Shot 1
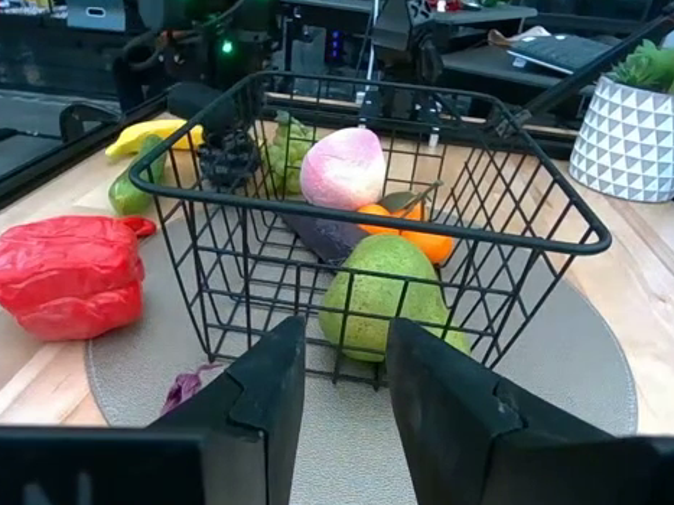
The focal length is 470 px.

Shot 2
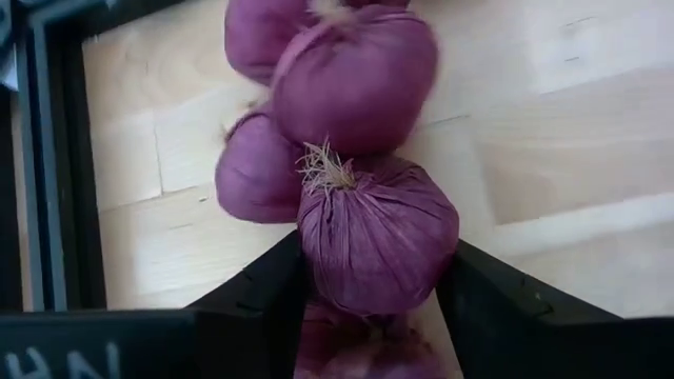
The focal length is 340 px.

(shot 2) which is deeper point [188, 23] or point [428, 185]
I'd go with point [188, 23].
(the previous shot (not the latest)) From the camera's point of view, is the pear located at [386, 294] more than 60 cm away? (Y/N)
N.
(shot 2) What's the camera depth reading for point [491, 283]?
7.2 cm from the camera.
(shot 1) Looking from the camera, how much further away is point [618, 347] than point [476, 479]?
30.6 cm.
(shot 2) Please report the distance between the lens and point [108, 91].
18.5 cm or so.
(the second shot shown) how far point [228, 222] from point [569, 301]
I'd say 13.9 cm.
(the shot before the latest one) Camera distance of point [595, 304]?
About 41.3 cm from the camera.
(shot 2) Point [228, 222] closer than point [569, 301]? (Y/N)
N.
